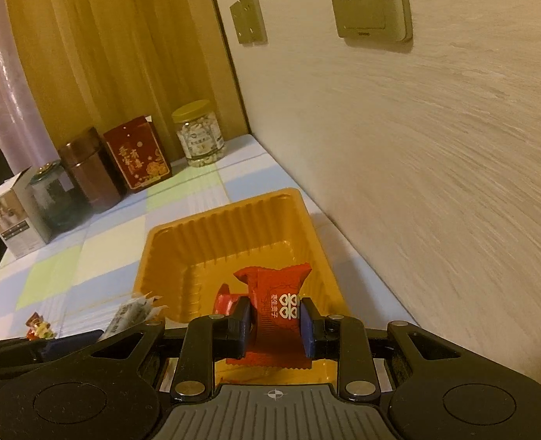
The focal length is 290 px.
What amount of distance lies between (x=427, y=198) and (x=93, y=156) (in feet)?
2.193

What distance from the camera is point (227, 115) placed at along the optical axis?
0.733 meters

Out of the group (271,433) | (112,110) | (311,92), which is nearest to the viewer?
(271,433)

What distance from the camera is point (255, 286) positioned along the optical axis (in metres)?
0.141

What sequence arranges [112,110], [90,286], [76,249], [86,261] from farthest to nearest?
[112,110] → [76,249] → [86,261] → [90,286]

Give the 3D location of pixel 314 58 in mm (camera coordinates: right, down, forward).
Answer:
(47, -174, 278)

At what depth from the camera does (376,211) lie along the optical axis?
0.284 metres

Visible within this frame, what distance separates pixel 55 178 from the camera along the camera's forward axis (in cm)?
56.5

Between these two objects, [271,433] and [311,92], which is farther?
[311,92]

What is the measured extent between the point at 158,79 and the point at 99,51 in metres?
0.178

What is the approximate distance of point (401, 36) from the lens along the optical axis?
147mm

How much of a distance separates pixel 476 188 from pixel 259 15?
0.386m

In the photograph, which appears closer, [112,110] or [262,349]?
[262,349]

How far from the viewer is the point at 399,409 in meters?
0.046

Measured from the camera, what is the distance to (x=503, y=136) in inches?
4.38

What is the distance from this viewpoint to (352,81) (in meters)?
0.234

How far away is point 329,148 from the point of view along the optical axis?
0.342 metres

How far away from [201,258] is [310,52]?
12.05 inches

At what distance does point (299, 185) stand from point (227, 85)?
36.8cm

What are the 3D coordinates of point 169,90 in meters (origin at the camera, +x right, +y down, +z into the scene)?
(-0.251, -0.326, 0.647)

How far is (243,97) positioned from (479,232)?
67.7 cm

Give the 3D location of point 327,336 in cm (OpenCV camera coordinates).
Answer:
(2.0, 4.0, 9.3)
